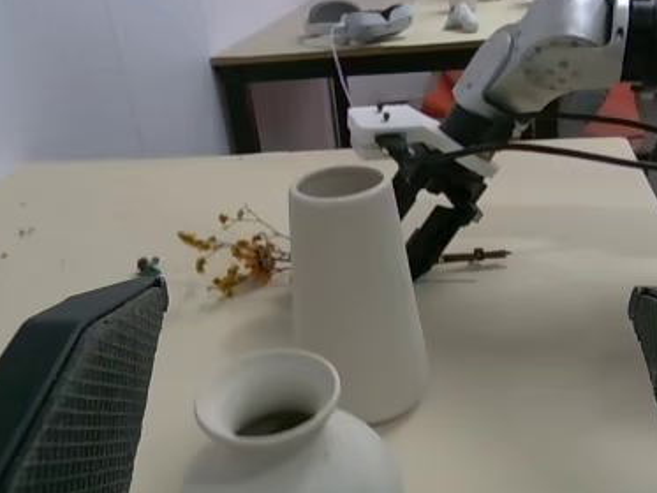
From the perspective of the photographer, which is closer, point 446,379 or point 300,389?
point 300,389

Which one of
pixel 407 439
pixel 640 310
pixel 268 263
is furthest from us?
pixel 268 263

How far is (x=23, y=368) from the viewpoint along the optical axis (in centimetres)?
7.1

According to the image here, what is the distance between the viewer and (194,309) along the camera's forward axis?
0.564 metres

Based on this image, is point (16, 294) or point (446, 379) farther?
point (16, 294)

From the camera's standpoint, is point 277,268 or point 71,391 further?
point 277,268

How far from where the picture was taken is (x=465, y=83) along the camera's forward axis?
19.60 inches

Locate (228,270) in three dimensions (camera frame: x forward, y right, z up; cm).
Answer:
(61.3, -8.8, -2.1)

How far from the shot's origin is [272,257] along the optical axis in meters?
0.593

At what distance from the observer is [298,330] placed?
0.398 metres

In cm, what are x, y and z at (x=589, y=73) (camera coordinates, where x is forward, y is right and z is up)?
(43.8, 16.6, 11.0)

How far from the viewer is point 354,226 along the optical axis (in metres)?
0.353

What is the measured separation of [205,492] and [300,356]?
0.175ft

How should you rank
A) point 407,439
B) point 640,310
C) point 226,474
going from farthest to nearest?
point 407,439 → point 226,474 → point 640,310

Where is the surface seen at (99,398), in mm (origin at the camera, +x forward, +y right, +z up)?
(78, -25, -17)

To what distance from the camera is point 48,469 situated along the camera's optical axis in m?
0.065

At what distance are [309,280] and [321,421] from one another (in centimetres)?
17.2

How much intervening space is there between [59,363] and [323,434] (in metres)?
0.156

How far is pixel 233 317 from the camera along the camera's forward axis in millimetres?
541

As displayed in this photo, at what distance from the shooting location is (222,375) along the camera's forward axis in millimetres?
231

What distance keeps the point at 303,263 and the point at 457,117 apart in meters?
0.185

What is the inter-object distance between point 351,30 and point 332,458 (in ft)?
4.263

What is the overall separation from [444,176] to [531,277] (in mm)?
115
